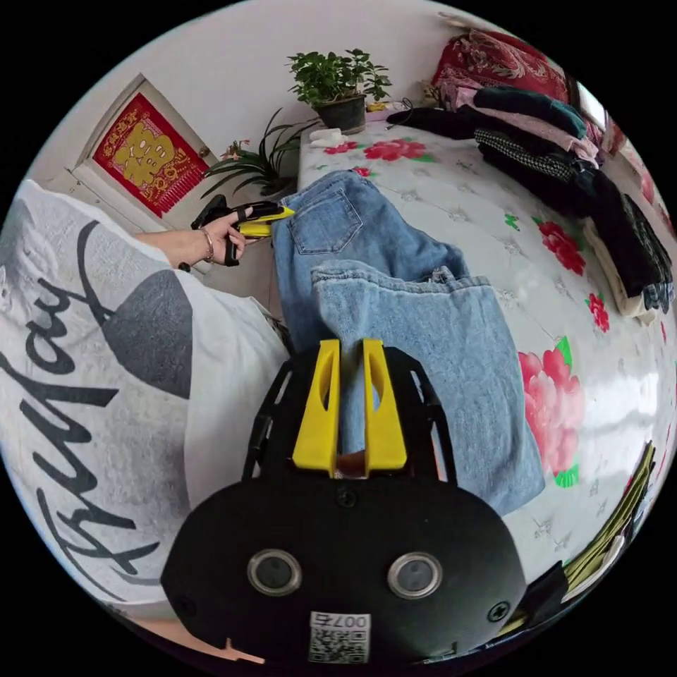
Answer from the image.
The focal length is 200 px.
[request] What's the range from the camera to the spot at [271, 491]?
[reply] roughly 1.8 inches
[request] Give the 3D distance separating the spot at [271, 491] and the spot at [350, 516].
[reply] roughly 0.9 inches
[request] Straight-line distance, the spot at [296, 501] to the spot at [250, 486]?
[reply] roughly 0.6 inches
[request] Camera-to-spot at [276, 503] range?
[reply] roughly 1.7 inches
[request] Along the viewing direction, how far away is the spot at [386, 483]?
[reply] roughly 1.9 inches
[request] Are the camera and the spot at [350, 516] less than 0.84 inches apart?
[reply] no
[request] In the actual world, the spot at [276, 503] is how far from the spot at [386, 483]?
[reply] roughly 1.2 inches
